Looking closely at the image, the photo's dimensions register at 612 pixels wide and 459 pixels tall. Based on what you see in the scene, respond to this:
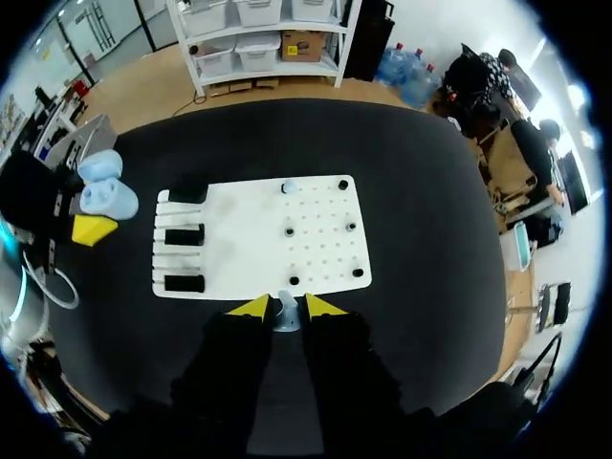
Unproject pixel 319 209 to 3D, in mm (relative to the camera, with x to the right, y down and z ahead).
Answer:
(34, -17, 266)

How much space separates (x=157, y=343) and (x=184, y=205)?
214 millimetres

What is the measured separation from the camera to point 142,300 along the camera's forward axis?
0.22 meters

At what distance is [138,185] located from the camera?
0.28 m

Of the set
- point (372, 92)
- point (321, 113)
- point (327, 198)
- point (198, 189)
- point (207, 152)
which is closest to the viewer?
point (198, 189)

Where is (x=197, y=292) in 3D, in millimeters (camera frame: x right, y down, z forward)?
(-117, 84, 216)

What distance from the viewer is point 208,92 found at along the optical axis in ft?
4.32

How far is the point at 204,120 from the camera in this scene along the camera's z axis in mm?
318

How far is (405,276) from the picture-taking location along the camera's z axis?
24.9 cm

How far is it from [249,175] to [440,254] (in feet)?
1.06

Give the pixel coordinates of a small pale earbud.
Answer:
[284, 312]

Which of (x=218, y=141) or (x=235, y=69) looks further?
(x=235, y=69)

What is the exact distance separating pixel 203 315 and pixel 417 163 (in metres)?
0.42

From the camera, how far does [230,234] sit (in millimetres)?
252

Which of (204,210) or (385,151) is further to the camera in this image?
(385,151)

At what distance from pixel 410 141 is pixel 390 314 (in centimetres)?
31.2

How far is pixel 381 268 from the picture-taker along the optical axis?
9.95 inches

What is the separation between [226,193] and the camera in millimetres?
267
